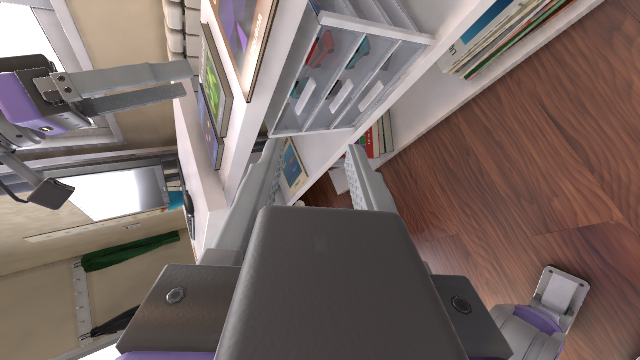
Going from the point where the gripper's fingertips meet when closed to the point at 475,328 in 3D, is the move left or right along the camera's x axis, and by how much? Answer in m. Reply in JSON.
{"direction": "right", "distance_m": 0.038}

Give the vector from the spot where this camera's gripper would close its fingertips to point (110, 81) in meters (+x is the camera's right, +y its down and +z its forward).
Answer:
(-0.189, -0.071, 0.052)

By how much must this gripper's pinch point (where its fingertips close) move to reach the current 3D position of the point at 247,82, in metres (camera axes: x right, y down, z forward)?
(-0.100, -0.120, 0.174)

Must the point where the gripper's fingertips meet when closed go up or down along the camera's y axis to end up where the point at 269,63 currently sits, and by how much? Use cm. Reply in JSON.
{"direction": "up", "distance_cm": 13.9}

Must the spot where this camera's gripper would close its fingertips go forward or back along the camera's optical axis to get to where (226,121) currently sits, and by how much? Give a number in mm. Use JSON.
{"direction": "forward", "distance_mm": 321}

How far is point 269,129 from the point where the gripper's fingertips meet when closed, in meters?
0.371

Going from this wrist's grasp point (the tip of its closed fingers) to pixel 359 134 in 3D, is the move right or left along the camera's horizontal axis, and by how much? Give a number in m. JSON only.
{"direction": "right", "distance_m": 0.116}

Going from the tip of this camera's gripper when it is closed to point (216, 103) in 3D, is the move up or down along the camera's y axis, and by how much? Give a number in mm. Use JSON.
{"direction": "up", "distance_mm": 136}

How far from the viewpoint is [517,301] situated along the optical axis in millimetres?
736

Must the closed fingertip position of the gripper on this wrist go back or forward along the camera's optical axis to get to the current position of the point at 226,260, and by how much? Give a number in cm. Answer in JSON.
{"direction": "back", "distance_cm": 9.6}

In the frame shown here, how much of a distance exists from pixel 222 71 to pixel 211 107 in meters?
0.113

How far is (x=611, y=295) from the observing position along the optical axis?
22.37 inches

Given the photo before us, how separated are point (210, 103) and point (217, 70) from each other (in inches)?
4.50

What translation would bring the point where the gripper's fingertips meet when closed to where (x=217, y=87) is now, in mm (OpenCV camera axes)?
(-192, -157, 289)

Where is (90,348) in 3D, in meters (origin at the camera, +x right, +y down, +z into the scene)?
(-2.030, 1.491, 2.122)

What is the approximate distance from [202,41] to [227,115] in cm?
16.5

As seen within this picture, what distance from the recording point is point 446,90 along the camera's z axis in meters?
0.753

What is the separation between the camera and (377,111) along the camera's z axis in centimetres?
59.0

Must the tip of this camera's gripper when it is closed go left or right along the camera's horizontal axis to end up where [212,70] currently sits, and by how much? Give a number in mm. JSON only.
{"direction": "left", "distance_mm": 204}

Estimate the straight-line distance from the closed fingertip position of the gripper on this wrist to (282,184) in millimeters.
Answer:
991
